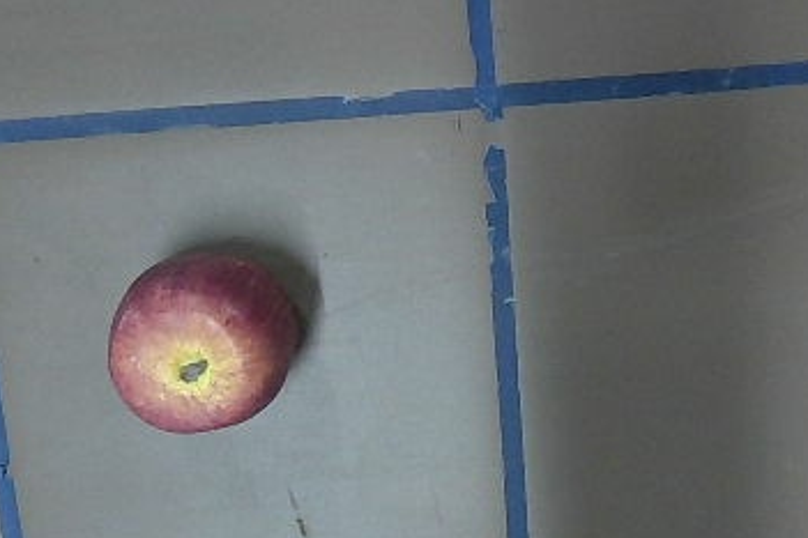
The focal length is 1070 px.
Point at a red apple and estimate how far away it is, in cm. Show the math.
Location: (203, 343)
Edge pixels: (109, 342), (300, 342)
Size in the image = 300 - 109 = 191 px
Actual size: about 7.7 cm
Depth = focal length * actual size / size in the image = 1070 * 7.7 / 191 = 43.1 cm
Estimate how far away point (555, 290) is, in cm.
48.1
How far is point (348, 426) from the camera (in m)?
0.496
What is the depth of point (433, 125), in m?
0.467
